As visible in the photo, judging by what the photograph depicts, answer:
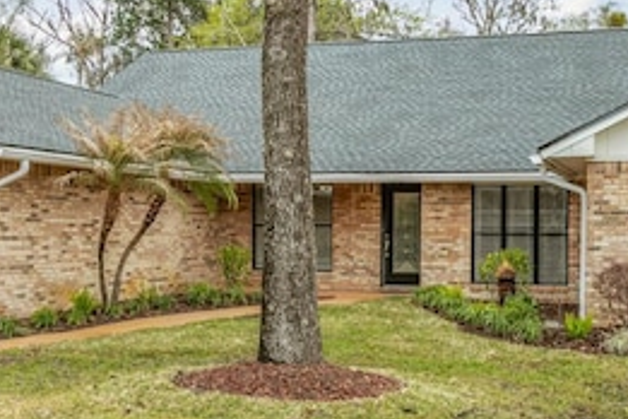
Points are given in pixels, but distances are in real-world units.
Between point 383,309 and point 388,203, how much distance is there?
138 inches

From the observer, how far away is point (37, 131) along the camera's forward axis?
549 inches

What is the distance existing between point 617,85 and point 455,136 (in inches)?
132

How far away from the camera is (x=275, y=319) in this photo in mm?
8369

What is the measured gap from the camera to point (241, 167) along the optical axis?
17.3m

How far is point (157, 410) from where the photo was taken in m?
7.36

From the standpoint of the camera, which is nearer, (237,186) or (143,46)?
(237,186)

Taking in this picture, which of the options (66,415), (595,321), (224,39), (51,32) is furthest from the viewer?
(51,32)

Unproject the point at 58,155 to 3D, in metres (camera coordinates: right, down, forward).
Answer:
(-3.58, -0.77, 13.27)

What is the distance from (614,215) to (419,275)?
201 inches

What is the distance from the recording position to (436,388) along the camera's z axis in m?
8.26

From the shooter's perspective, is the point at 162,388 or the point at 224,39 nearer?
the point at 162,388

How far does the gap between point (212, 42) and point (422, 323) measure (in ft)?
75.7

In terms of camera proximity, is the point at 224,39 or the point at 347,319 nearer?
the point at 347,319

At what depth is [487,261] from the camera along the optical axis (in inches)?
608

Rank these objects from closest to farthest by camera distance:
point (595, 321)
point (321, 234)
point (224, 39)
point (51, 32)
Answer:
point (595, 321), point (321, 234), point (224, 39), point (51, 32)

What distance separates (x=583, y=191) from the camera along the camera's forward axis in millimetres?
13074

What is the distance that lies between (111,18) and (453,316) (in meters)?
28.7

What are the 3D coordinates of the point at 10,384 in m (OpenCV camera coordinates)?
(-2.81, 1.61, 8.83)

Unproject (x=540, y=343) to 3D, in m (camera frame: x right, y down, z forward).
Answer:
(2.79, 1.64, 11.65)

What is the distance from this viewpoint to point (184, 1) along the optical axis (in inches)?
1490

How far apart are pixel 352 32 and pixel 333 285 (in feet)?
59.8

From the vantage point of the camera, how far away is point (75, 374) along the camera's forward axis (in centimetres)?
932
